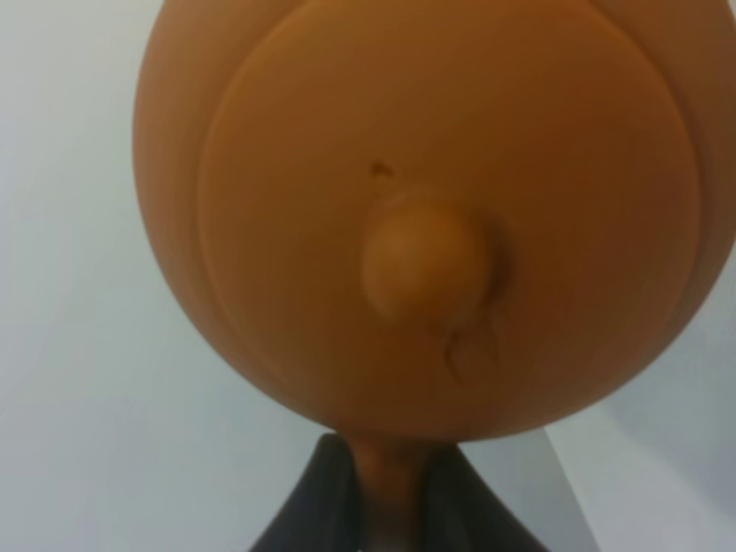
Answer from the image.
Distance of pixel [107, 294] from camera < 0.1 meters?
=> No
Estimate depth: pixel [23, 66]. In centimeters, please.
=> About 25.1 centimeters from the camera.
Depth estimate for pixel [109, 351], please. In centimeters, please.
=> 26.0 centimeters or so.
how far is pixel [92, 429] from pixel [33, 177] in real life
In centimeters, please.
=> I get 9.4 centimeters.
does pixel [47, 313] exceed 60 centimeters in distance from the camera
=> No
